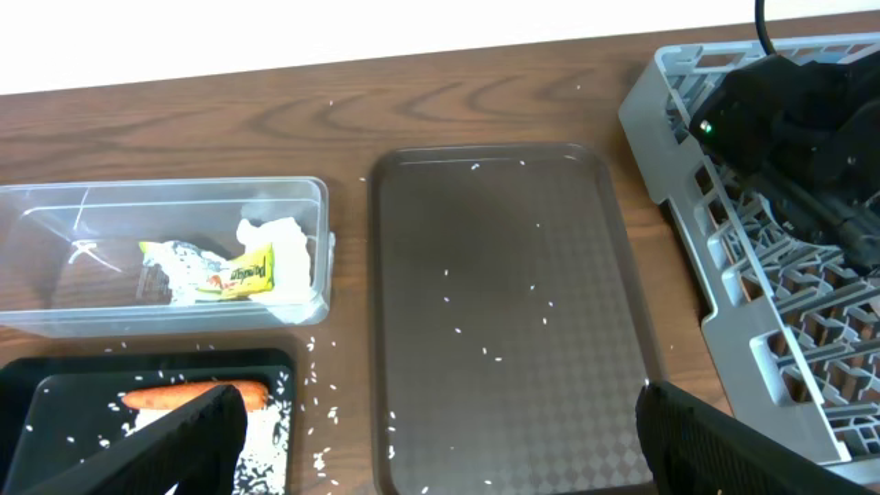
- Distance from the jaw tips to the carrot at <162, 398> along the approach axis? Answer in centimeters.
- 24.1 centimeters
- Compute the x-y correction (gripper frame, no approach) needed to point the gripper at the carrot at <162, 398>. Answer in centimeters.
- Left by 26.5 centimeters, down by 24.0 centimeters
